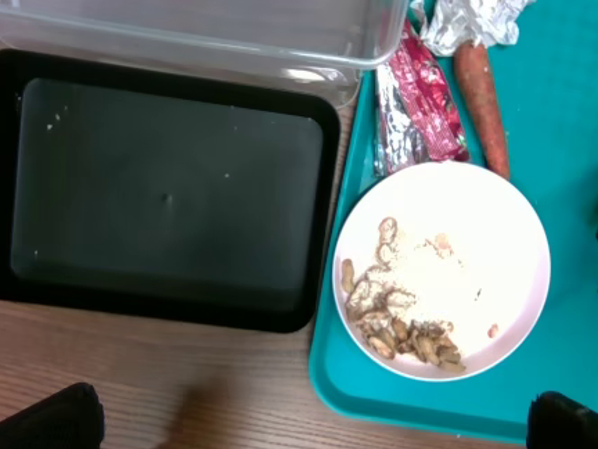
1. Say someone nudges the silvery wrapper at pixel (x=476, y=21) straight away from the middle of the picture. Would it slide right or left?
right
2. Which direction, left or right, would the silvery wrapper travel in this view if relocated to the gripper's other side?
left
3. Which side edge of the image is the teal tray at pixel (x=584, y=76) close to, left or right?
right
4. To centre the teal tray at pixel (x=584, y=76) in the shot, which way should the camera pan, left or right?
right
